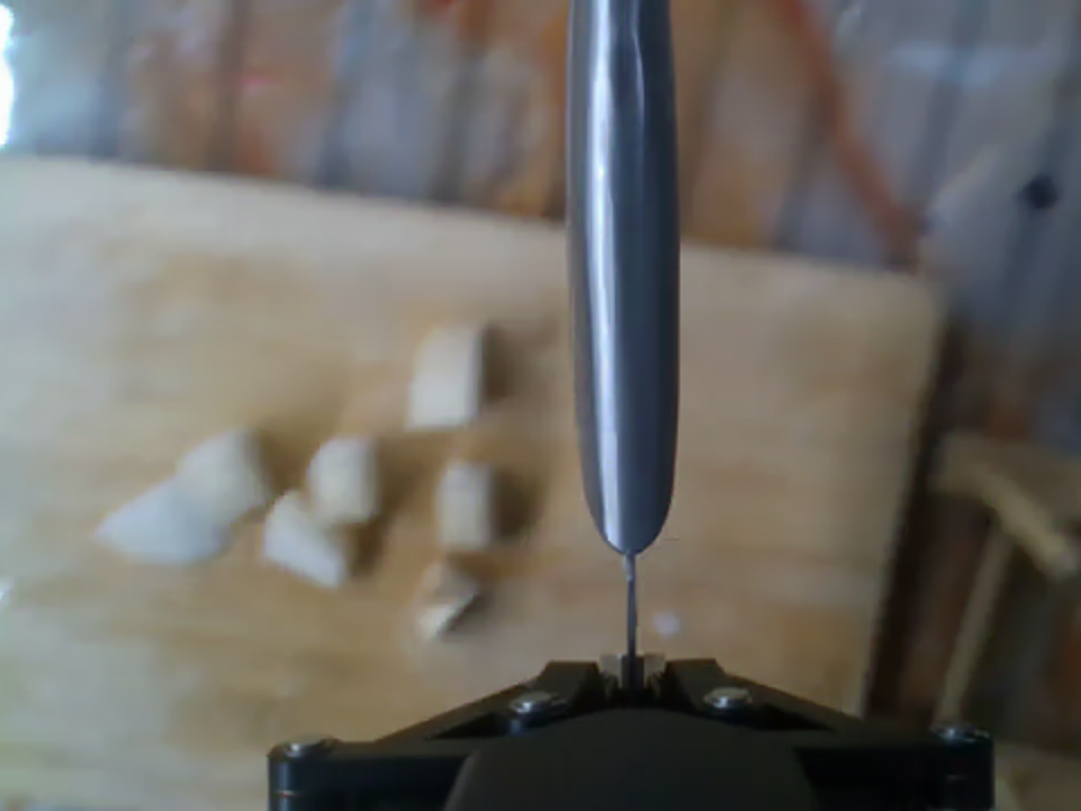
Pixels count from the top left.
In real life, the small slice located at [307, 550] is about 3.5 cm long.
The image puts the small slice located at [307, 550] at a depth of 34.9 cm.
